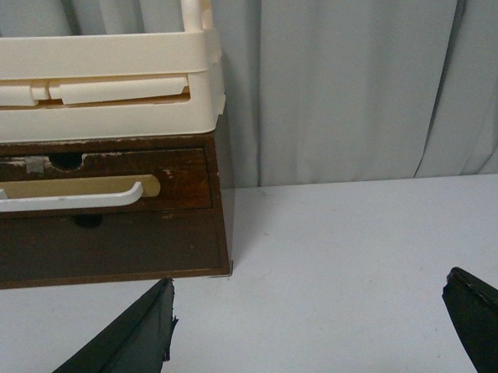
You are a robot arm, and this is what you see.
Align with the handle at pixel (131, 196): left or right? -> Left, that's it.
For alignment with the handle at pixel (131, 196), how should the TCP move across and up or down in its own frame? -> It's 169 mm left and 116 mm down in the gripper's frame.
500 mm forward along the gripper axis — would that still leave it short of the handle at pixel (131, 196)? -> No
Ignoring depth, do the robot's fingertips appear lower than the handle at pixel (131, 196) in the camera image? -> Yes.
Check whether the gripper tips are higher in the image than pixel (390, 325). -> Yes.
